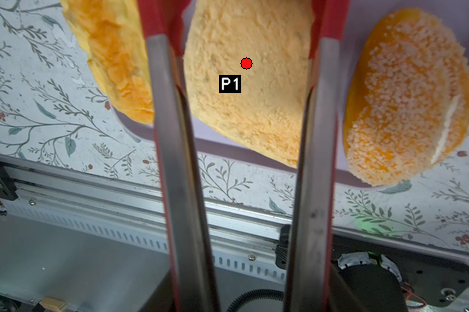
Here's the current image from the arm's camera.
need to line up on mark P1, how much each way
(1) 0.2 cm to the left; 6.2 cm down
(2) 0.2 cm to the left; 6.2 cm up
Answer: (2)
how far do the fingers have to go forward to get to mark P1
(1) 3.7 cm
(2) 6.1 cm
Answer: (2)
